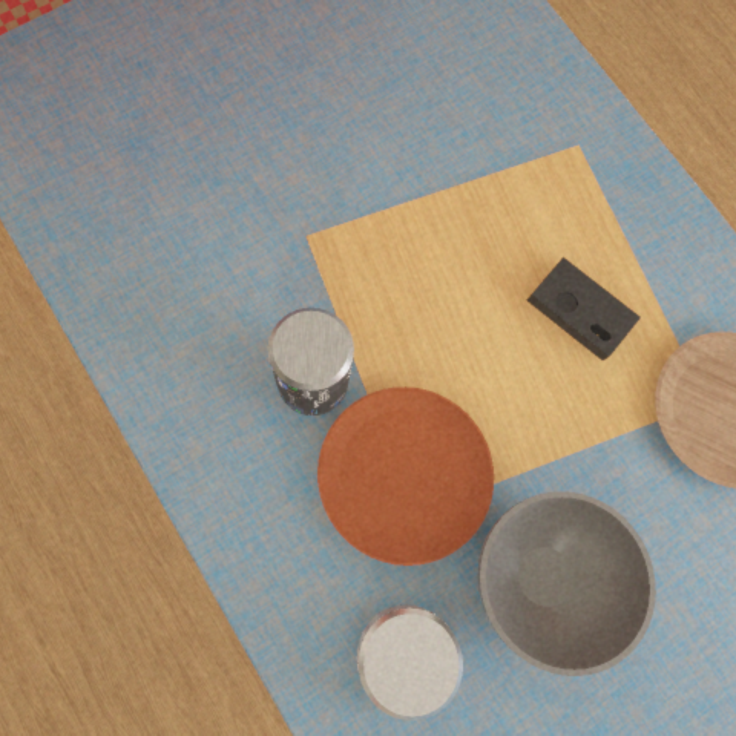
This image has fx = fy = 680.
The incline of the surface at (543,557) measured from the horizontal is 0°.
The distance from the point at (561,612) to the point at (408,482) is 17.1 centimetres.
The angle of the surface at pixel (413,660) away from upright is 90°.
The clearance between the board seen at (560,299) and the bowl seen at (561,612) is 14.0 centimetres.
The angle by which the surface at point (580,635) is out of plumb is 46°.
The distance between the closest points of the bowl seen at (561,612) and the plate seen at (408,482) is 1.5 centimetres.
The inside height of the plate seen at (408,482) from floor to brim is 1.1 centimetres.
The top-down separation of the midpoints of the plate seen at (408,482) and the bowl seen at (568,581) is 15.1 centimetres.
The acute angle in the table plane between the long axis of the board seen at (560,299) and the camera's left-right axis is 40°.
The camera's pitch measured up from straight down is 14°.
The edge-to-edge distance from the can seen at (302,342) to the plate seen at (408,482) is 0.8 centimetres.
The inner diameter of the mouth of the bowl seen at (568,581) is 13.2 centimetres.
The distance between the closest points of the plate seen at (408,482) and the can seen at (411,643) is 3.3 centimetres.
